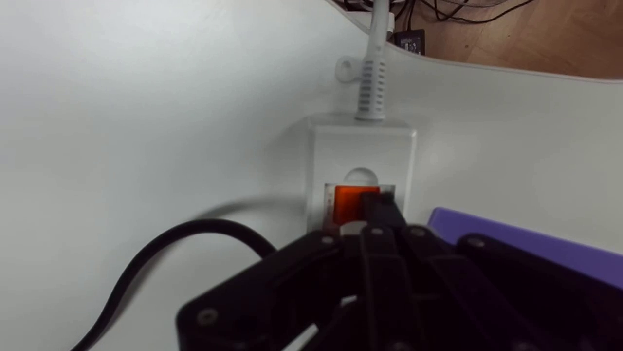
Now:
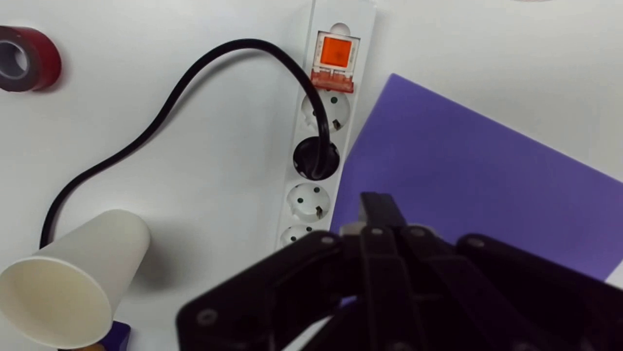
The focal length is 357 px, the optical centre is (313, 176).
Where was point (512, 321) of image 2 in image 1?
on the gripper
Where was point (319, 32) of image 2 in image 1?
[327, 185]
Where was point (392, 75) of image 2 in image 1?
[437, 208]
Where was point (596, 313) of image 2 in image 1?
on the gripper
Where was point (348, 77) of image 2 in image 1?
hidden
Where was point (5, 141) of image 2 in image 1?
out of view
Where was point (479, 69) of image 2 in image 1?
[569, 180]
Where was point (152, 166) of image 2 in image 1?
out of view
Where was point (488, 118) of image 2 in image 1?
[587, 242]
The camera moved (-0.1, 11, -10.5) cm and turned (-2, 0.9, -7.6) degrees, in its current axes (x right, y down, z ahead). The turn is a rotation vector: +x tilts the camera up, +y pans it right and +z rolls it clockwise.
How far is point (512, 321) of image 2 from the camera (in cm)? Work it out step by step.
Same point in image 1: it moves with the camera, so can't triangulate
Depth by eye ~ 7.7 cm
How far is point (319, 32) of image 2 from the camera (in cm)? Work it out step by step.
Same point in image 1: (327, 185)
Lens distortion: small
Without the rotation = (327, 185) rotated by (2, -0.9, 7.6) degrees = (321, 174)
Shift in y = 174 - 32 = 142 px
Pixels from centre = 174 - 176 = -2 px
Depth = (focal length * move down - pixels from centre * move ahead) / shift = (357 * 11 - (-2) * (-10.5)) / 142 = (3927 - 21) / 142 = 3906 / 142 = 27.5 cm
